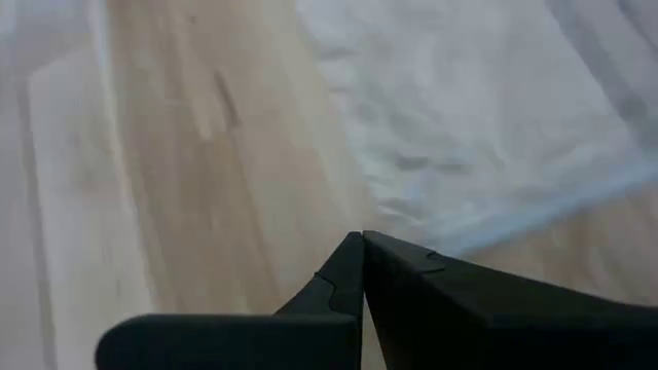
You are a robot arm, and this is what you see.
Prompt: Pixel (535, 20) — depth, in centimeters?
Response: 11

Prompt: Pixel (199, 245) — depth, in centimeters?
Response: 13

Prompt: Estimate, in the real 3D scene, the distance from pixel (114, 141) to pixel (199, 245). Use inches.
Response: 3

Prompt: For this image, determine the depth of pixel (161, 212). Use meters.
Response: 0.14

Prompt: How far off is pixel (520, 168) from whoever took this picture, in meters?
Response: 0.10

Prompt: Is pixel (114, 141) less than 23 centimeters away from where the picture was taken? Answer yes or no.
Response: yes

